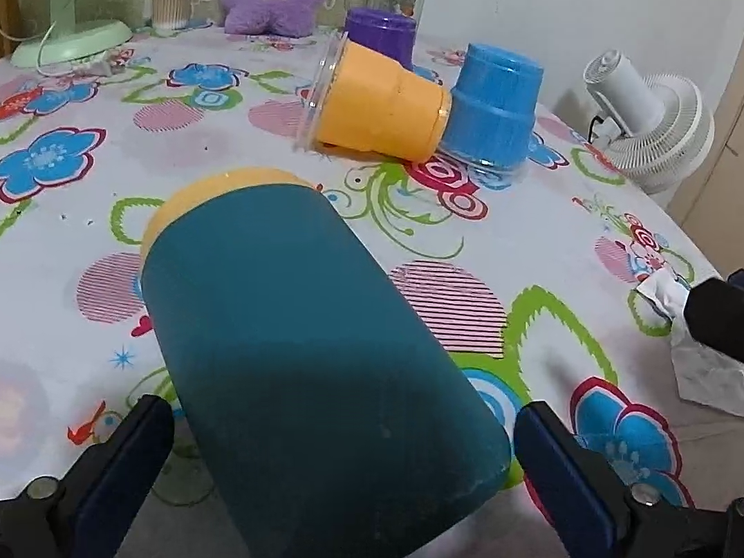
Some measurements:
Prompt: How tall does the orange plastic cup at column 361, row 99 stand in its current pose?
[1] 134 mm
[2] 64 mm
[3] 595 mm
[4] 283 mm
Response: [2] 64 mm

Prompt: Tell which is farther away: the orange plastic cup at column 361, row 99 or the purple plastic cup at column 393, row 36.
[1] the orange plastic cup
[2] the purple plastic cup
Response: [2] the purple plastic cup

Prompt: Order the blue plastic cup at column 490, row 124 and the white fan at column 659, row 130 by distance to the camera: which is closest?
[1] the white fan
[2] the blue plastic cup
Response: [2] the blue plastic cup

